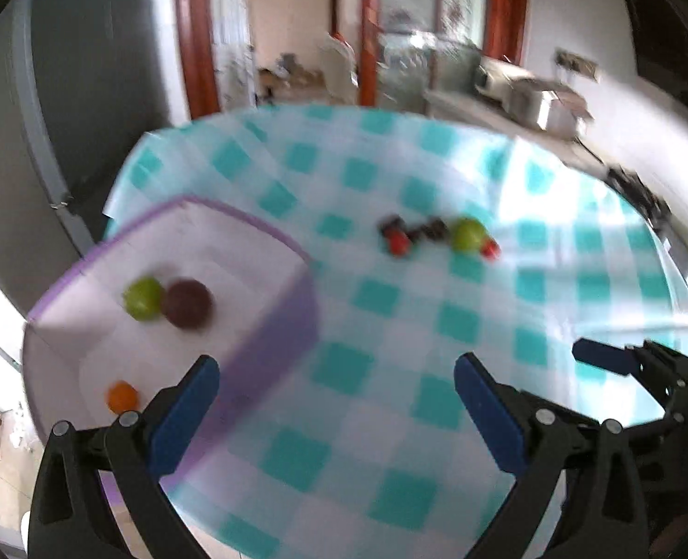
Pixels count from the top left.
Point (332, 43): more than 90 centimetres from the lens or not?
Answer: yes
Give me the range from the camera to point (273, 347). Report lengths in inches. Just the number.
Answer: 9.7
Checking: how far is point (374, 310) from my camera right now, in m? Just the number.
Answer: 0.371
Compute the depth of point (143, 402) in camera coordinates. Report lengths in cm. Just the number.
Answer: 25.8
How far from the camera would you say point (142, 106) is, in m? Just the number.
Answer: 0.666
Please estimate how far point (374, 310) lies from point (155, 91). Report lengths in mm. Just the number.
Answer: 1166
